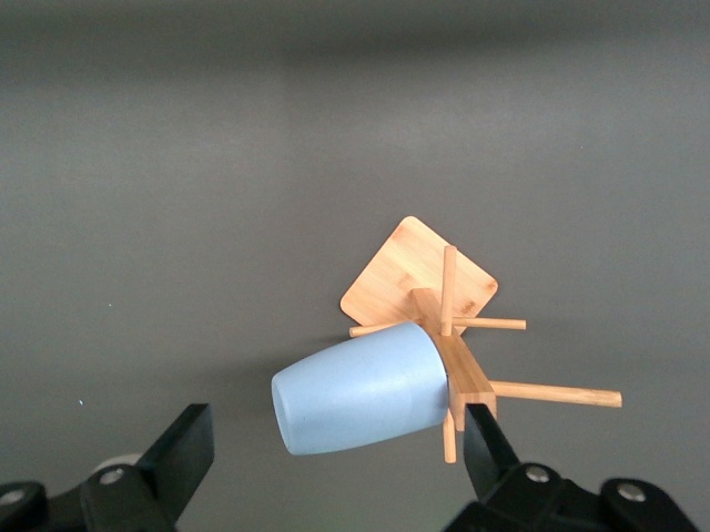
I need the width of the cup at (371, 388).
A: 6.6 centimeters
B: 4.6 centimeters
A

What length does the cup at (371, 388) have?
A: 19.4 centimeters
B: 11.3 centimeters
B

